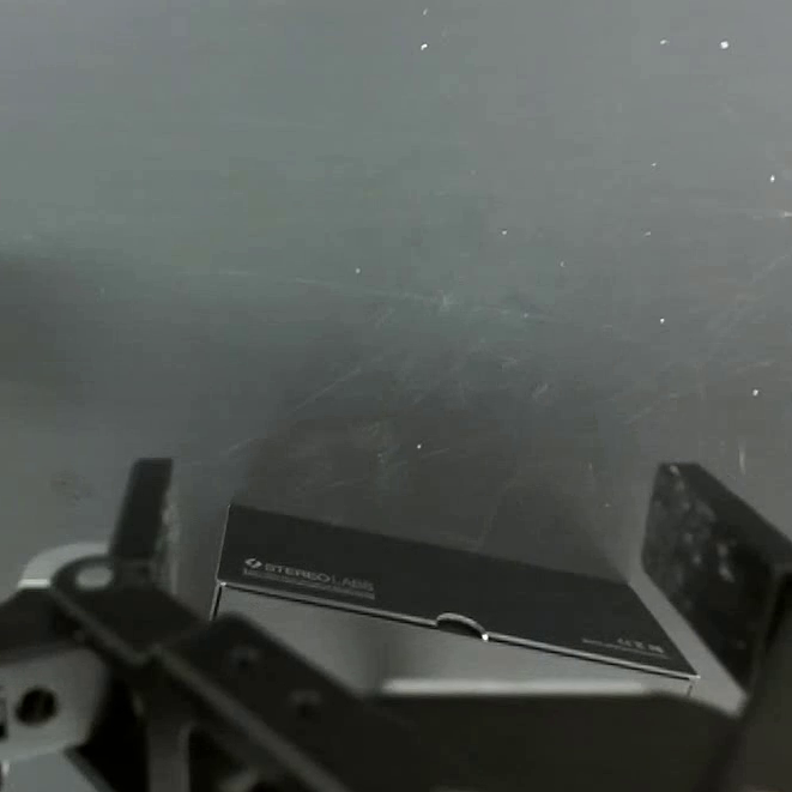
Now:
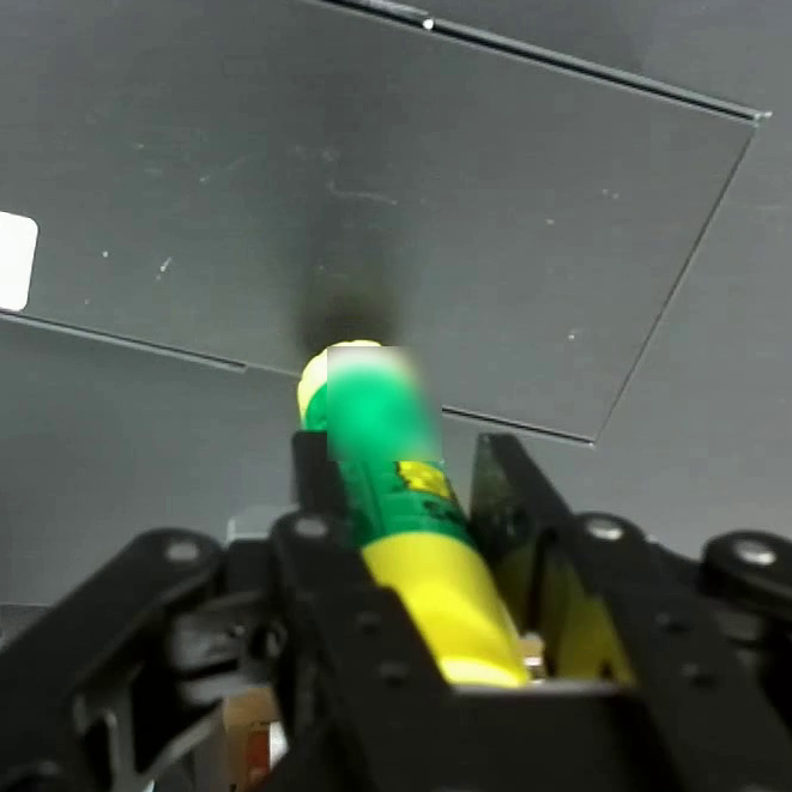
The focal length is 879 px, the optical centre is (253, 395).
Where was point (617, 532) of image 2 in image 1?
on the gripper
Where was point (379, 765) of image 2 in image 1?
on the gripper
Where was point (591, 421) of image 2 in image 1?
out of view
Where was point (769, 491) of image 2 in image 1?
out of view
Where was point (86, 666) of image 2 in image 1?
on the gripper
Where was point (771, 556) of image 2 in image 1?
on the gripper
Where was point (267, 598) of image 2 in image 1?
on the gripper
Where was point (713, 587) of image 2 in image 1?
on the gripper
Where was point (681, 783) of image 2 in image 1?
on the gripper
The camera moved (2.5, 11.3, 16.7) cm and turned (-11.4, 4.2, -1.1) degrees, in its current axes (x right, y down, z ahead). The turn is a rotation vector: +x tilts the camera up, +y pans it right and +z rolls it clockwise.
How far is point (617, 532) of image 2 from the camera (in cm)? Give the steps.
Match in image 1: it moves with the camera, so can't triangulate
Estimated depth: about 12.7 cm
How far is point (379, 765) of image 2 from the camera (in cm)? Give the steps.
Match in image 1: it moves with the camera, so can't triangulate
Estimated depth: about 7.5 cm
